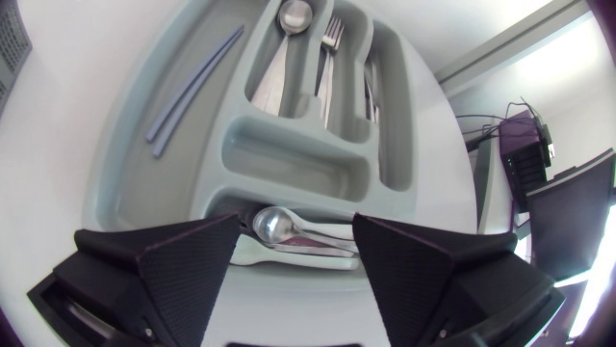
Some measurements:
**How far does the fork at (332, 40) lie from the point of view of this shot? Tell me briefly.**
The range from the camera to the fork at (332, 40) is 26.3 cm.

**What's the range from the camera to the spoon at (295, 14)? Tell me briefly.**
In camera coordinates, the spoon at (295, 14) has a depth of 23.9 cm.

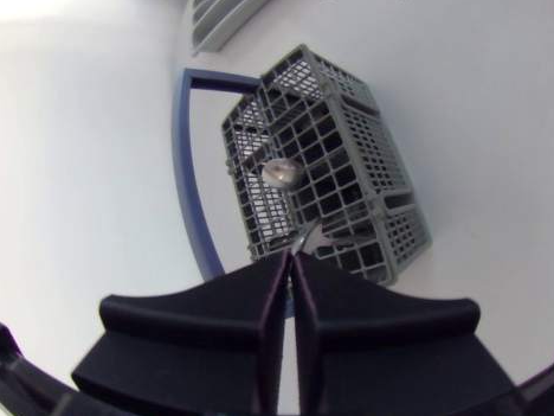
**How far does the surface at (353, 125) lie from the point of view of this shot? Tell me briefly.**
The range from the camera to the surface at (353, 125) is 21.4 cm.

**What's the range from the camera to the spoon at (281, 173)? Tell me briefly.**
In camera coordinates, the spoon at (281, 173) has a depth of 21.2 cm.

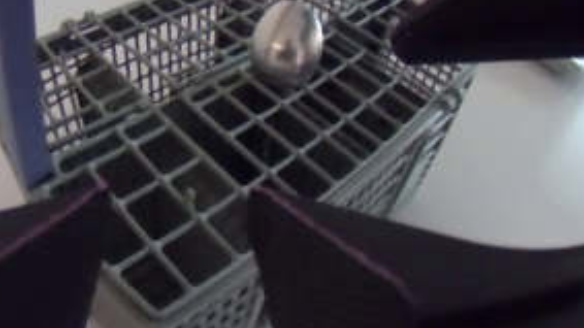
**How far does the surface at (440, 46) lie from the point of view of this shot? Tell me briefly.**
The range from the camera to the surface at (440, 46) is 11.5 cm.

**What's the range from the camera to the spoon at (283, 38)? Tell me briefly.**
In camera coordinates, the spoon at (283, 38) has a depth of 18.0 cm.

